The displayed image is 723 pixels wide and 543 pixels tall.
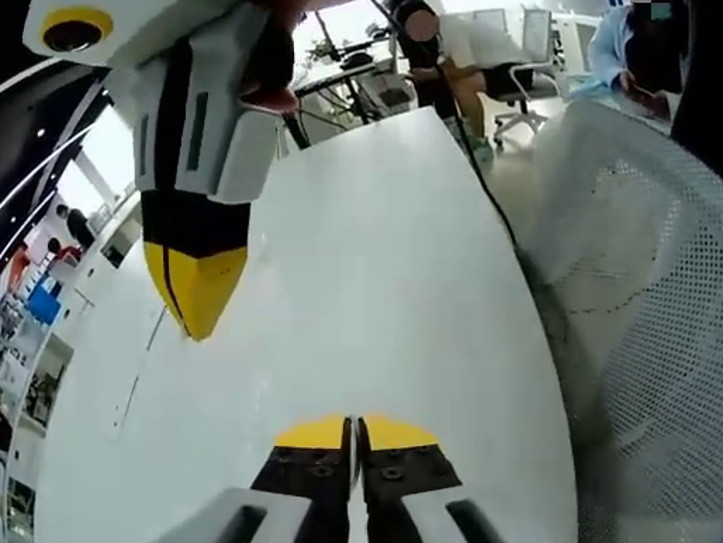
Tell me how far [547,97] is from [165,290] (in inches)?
83.71

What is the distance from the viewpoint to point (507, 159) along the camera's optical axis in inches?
70.02

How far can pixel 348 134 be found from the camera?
0.725 metres

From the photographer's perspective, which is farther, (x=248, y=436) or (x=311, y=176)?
(x=311, y=176)

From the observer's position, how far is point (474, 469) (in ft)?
0.547

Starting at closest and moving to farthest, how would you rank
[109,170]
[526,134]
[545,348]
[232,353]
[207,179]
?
1. [207,179]
2. [545,348]
3. [232,353]
4. [526,134]
5. [109,170]

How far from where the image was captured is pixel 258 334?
0.347 m

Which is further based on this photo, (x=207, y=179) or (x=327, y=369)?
(x=327, y=369)

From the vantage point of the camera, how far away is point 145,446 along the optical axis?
0.280m

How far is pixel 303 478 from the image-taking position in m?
0.062

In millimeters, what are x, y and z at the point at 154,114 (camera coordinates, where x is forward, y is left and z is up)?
(91, 87, 68)

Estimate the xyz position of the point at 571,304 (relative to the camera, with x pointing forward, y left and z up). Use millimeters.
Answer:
(206, -179, -26)

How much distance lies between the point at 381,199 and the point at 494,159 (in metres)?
1.788

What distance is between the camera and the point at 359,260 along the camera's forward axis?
1.195ft

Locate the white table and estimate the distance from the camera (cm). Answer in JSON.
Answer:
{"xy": [386, 263], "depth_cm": 34.3}

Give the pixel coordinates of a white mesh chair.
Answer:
(681,304)

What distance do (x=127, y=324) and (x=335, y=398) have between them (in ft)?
2.028

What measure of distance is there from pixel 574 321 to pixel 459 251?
0.485 feet

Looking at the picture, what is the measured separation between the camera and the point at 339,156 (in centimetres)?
62.9
